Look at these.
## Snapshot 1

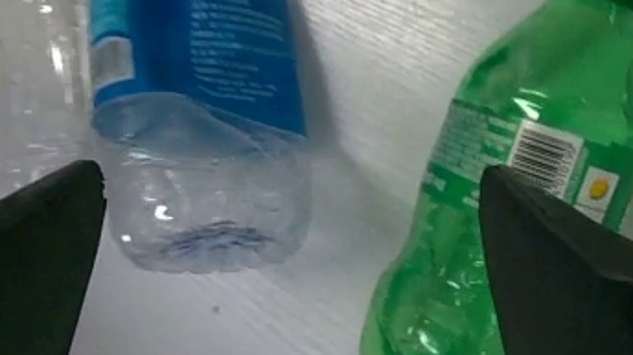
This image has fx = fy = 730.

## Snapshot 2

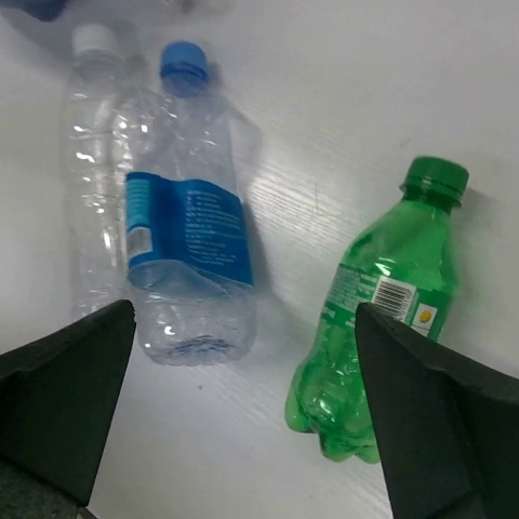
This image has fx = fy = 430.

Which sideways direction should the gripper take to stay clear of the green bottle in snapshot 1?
Left.
